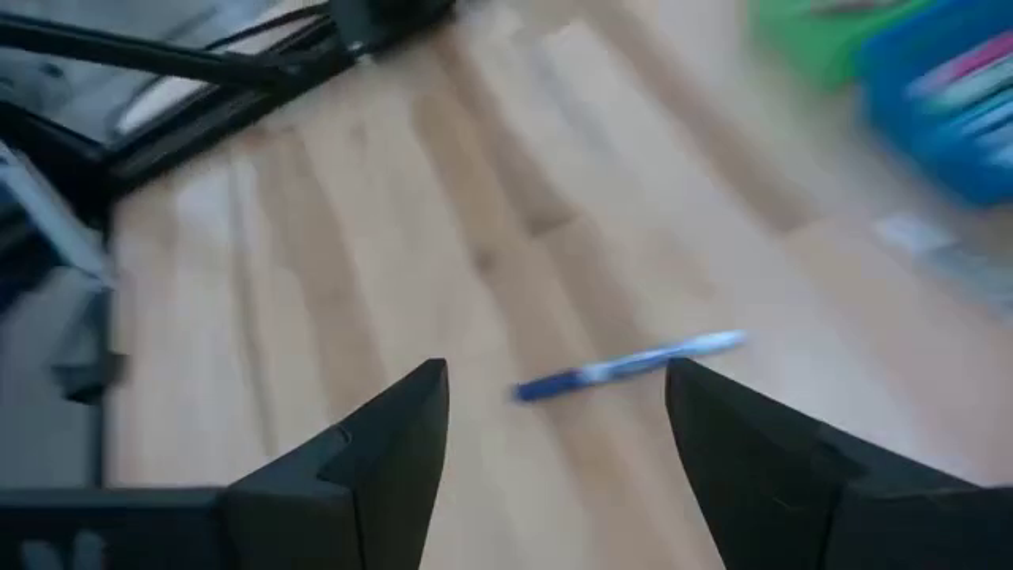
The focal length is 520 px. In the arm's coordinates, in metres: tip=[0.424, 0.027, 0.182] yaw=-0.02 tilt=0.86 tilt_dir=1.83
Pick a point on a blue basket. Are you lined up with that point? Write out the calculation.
Blue basket: at (947, 40)
Where the gripper would land if lowered straight down: (637, 477)
Error right in the image ≈ 0.207 m
Error up in the image ≈ 0.237 m
Image right, in the arm's axes = (cos(yaw), sin(yaw)) = (cos(-0.02), sin(-0.02)) = (1.000, -0.020)
Image up, in the arm's axes = (-sin(yaw), cos(yaw)) = (0.020, 1.000)
Move = error right × image right + error up × image up = 0.207 × (1.000, -0.020) + 0.237 × (0.020, 1.000) = (0.212, 0.233) m
New position = tip + move = (0.424, 0.027) + (0.212, 0.233) = (0.636, 0.260) m
Length of the move = √(0.212² + 0.233²) = 0.315 m
Lined up (within 0.02 m)? 0.315 ≥ 0.02, so no
